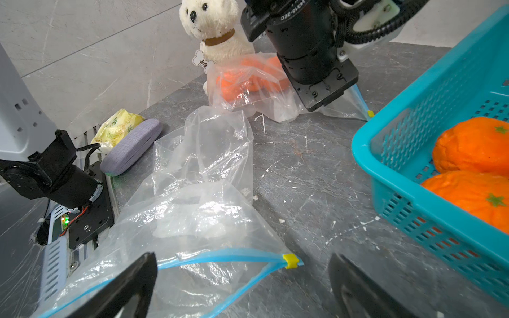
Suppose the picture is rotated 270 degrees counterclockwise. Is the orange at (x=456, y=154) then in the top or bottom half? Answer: Bottom
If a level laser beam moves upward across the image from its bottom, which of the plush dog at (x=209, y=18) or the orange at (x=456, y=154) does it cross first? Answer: The orange
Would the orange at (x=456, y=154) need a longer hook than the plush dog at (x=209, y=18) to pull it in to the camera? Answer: No
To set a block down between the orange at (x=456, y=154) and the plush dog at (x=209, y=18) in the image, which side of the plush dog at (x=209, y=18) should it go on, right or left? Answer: Right
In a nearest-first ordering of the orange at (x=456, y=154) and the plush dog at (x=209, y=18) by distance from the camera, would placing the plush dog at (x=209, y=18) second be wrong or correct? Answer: Correct
